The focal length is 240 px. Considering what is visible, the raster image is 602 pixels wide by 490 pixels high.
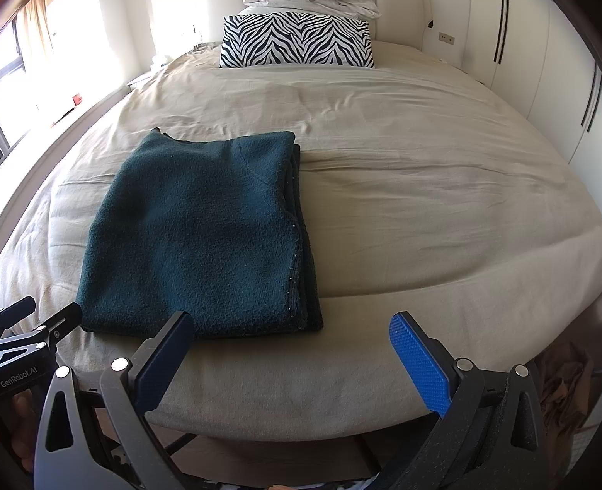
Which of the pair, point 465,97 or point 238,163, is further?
point 465,97

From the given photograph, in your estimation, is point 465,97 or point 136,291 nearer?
point 136,291

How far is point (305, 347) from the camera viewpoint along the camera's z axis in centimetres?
15.9

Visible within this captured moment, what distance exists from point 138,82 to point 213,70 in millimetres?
1154

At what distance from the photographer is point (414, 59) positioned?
80.0 cm

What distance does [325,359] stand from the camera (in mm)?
154

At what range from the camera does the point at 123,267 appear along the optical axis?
6.11 inches

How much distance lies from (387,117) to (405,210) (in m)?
0.244

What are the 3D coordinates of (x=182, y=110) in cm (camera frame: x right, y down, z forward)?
(-25.1, -29.1, 40.4)

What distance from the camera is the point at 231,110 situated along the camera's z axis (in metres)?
0.384

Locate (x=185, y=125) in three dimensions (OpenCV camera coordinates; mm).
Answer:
(-210, -222, 360)

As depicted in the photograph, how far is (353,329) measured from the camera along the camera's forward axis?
0.166 metres

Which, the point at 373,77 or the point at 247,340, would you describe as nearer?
the point at 247,340

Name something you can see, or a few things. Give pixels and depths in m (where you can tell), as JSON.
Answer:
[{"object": "zebra pillow", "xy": [296, 40]}, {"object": "dark green sweater", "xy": [198, 244], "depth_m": 0.172}, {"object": "bed", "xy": [414, 197], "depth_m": 0.252}]

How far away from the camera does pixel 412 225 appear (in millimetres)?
228

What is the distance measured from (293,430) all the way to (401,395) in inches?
3.12

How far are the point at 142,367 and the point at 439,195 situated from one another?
0.318 m

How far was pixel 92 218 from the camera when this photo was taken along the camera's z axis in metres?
0.224
